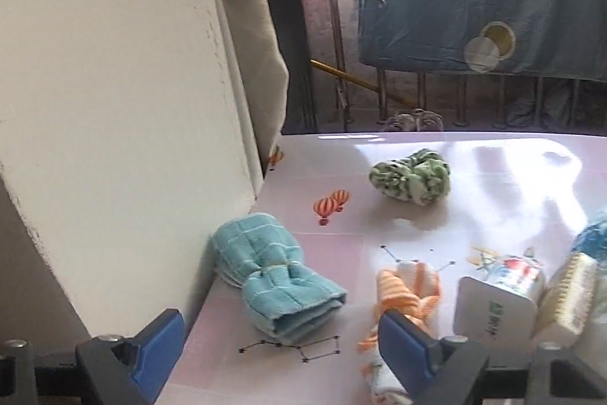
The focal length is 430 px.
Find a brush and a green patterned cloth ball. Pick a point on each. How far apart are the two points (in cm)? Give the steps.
Brush: at (566, 302), depth ≈ 23.8 cm
Green patterned cloth ball: at (411, 173), depth ≈ 44.8 cm
Gap in the image plane ≈ 11.5 cm
Depth gap = 44.8 - 23.8 = 21.0 cm
Total distance = √(gap in the image plane² + depth gap²) = √(11.5² + 21.0²) = 23.9 cm
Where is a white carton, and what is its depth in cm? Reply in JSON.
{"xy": [500, 302], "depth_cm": 26.4}
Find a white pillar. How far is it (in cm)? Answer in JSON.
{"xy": [73, 53], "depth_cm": 23.2}
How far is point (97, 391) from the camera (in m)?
0.073
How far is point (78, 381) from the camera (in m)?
0.085
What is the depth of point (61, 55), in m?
0.223
